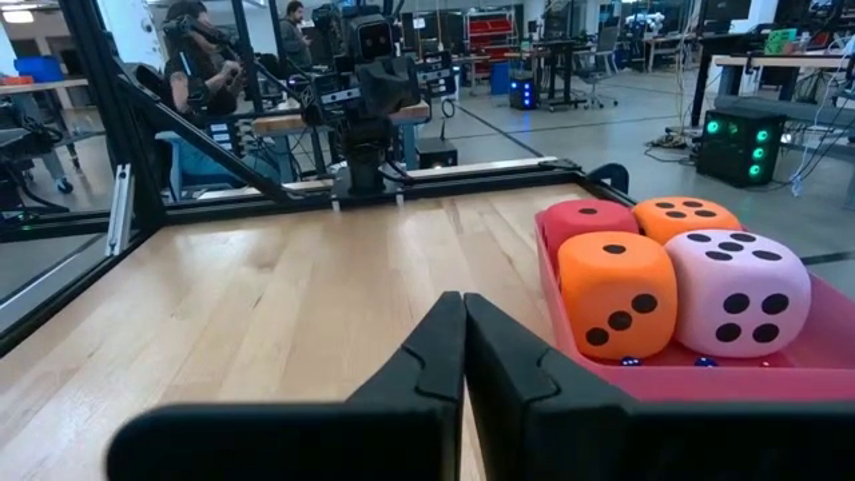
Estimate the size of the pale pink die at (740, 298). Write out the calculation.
True size: about 9.8 cm
Opposite edges: (733, 231), (748, 357)
Size in pixels = sqrt((748 - 733)^2 + (357 - 231)^2) = 127 px
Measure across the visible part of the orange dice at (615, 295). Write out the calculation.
True size: about 7.9 cm
Opposite edges: (562, 301), (676, 290)
Size in pixels = sqrt((676 - 562)^2 + (301 - 290)^2) = 115 px
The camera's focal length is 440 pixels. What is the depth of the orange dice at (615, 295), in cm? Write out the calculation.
Depth = focal length * true size / size in pixels = 440 * 7.9 / 115 = 30.2 cm
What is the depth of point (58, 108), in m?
3.73
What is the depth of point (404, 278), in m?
0.49
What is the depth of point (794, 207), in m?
2.65
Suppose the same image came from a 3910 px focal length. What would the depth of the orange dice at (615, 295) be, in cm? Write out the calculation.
Depth = focal length * true size / size in pixels = 3910 * 7.9 / 115 = 268.6 cm
